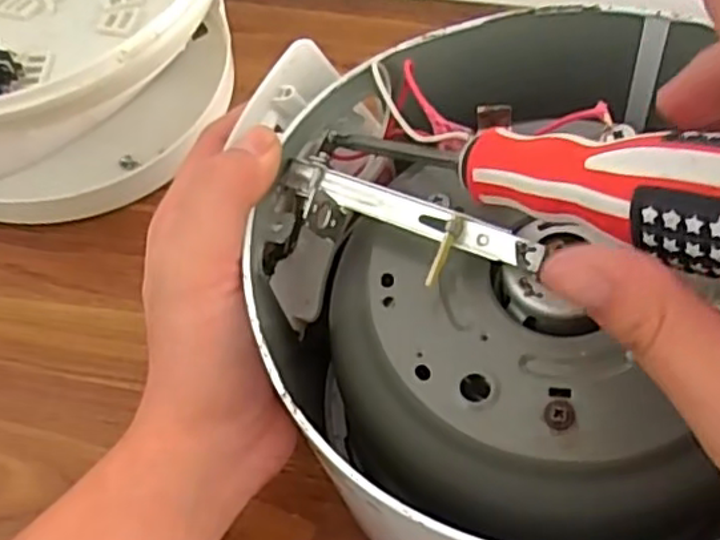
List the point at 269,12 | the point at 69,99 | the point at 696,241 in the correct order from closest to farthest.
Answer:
the point at 696,241 → the point at 69,99 → the point at 269,12

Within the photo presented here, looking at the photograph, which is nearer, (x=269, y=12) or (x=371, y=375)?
(x=371, y=375)

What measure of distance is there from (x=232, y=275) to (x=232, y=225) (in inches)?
0.68

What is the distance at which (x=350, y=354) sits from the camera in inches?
10.83

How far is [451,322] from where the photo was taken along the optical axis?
261mm

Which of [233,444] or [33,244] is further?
[33,244]

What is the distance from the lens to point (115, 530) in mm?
256

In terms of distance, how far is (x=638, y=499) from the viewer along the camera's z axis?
0.736 feet

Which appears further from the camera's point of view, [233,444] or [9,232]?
[9,232]

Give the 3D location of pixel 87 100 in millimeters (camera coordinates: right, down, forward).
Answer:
(-131, -81, 376)

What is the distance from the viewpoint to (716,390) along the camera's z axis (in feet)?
0.563

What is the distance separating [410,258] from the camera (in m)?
0.277

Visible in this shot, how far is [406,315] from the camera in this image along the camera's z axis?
0.266 m

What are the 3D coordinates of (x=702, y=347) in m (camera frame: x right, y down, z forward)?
(0.078, 0.018, 0.173)

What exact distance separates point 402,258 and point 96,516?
13.6 centimetres

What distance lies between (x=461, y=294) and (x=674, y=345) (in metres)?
0.098

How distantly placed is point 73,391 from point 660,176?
1.011 feet

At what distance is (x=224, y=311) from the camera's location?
9.89 inches

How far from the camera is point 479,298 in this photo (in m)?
0.264

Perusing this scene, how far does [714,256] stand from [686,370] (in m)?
0.030

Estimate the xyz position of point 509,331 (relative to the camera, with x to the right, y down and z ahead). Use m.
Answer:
(0.050, 0.021, 0.255)

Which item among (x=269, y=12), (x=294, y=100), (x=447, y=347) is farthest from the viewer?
(x=269, y=12)

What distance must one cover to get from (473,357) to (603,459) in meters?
0.052
